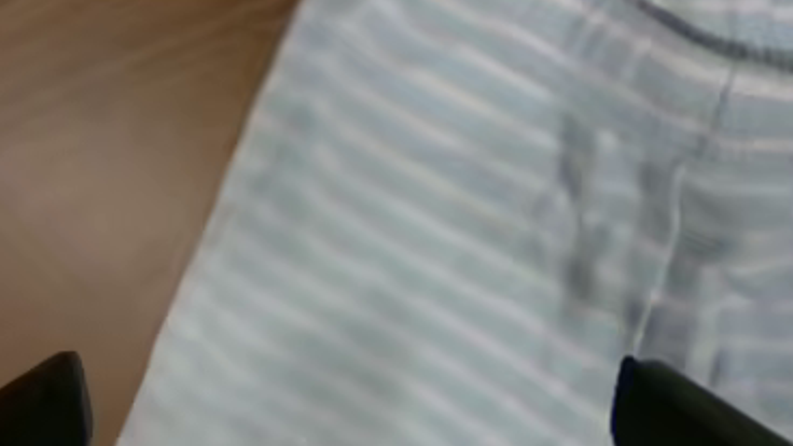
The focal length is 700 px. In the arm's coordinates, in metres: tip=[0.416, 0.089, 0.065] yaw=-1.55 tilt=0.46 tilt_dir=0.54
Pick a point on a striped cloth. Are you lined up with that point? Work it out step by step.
Striped cloth: at (617, 145)
Spot straight below the gripper: (445, 269)
Error right in the image ~ 0.039 m
Error up in the image ~ 0.030 m
Image right, in the arm's axes = (cos(yaw), sin(yaw)) = (cos(-1.55), sin(-1.55)) = (0.021, -1.000)
Image up, in the arm's axes = (-sin(yaw), cos(yaw)) = (1.000, 0.021)
Move = error right * image right + error up * image up = 0.039 * (0.021, -1.000) + 0.030 * (1.000, 0.021) = (0.031, -0.038) m
Target = tip + move = (0.416, 0.089) + (0.031, -0.038) = (0.447, 0.051) m
Distance to move = sqrt(0.031**2 + (-0.038)**2) = 0.049 m
Lined up (within 0.02 m)? 0.049 >= 0.02, so no
